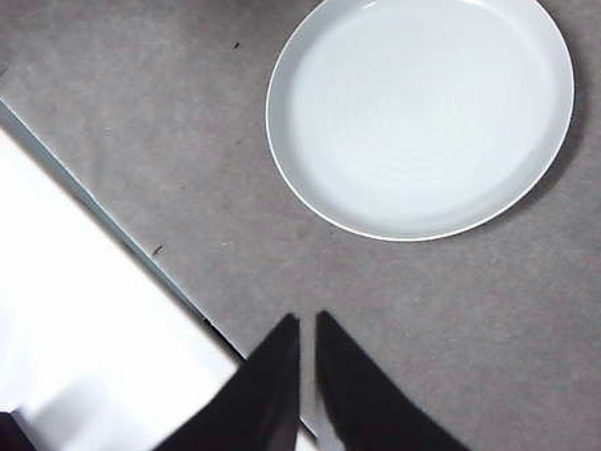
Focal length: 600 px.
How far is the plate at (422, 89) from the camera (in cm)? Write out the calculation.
Real size ≈ 18.6 cm
Opposite edges: (266, 101), (572, 101)
Apparent size = 572 − 266 = 306 px
Depth = focal length × real size / apparent size = 600 × 18.6 / 306 = 36.5 cm
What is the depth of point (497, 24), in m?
0.375
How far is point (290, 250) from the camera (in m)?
0.378
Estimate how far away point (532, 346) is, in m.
0.322
